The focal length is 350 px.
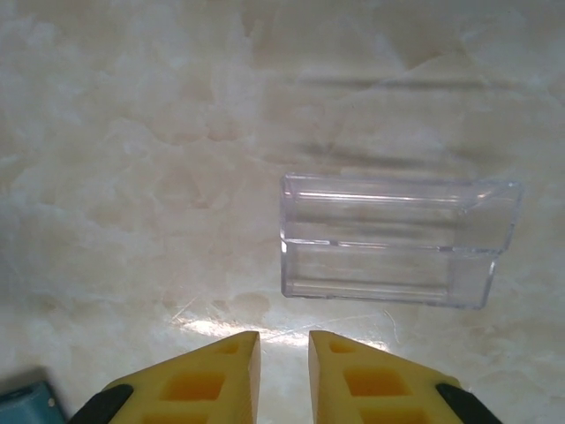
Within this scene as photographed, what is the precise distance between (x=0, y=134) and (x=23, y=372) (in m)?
0.182

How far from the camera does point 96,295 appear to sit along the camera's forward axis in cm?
24.8

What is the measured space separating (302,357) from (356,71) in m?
0.187

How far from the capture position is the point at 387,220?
0.704 feet

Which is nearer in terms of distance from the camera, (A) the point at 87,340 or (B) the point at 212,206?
(B) the point at 212,206

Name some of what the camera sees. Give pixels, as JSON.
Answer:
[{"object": "clear plastic tray", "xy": [393, 239]}]

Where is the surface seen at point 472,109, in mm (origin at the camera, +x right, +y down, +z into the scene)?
(108, -61, 196)

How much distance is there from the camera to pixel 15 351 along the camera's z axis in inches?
10.47

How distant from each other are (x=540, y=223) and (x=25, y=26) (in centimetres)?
33.9

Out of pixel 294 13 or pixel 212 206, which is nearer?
pixel 294 13

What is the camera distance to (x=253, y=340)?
0.273ft

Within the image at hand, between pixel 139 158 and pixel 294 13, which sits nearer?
pixel 294 13

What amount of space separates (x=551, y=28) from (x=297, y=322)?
0.224 m

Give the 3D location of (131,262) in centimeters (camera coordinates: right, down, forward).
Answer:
(-10.5, 3.3, 24.0)

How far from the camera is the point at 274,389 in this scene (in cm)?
24.7

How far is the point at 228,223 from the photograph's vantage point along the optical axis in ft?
0.743

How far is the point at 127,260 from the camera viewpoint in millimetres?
240

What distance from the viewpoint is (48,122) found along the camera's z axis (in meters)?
0.226
